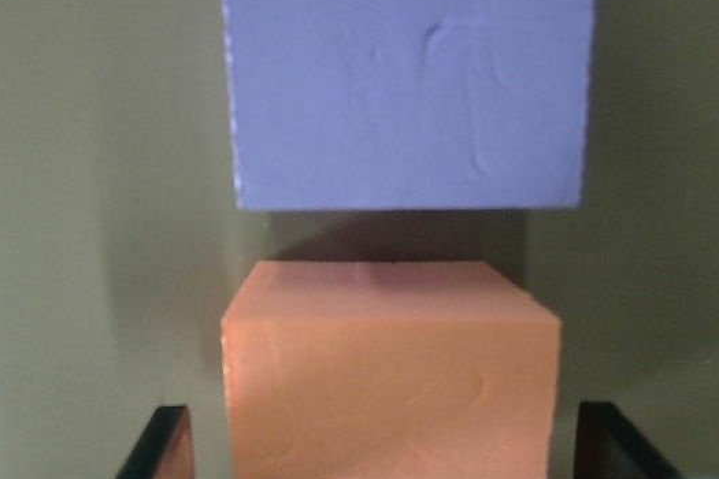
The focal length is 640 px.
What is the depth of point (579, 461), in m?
0.142
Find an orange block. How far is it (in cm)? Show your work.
Pixel: (390, 386)
Edges: (230, 426), (551, 426)
Apparent span = 551 - 230 = 321 px
Real span: about 6.0 cm
Depth = focal length * real span / apparent span = 640 * 6.0 / 321 = 12.0 cm
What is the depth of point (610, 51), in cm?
16.6
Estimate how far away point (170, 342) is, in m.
0.178
